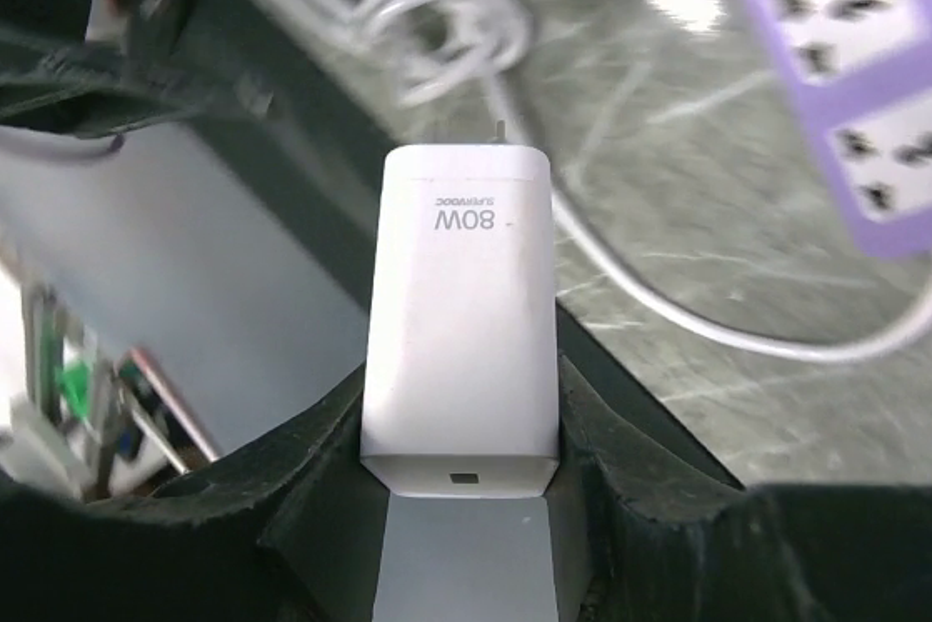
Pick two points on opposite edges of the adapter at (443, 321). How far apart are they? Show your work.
Real span ≈ 3.0 cm
Endpoints: (370, 321), (554, 321)
Span in pixels = 554 − 370 = 184 px
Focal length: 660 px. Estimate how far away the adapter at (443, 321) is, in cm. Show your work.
Depth = focal length × real span ÷ span in pixels = 660 × 3.0 ÷ 184 = 10.8 cm
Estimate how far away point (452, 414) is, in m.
0.100
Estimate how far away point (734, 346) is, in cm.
29.6
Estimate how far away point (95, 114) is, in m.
0.186
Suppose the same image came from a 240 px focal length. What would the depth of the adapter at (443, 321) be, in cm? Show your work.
Depth = focal length × real span ÷ span in pixels = 240 × 3.0 ÷ 184 = 3.9 cm
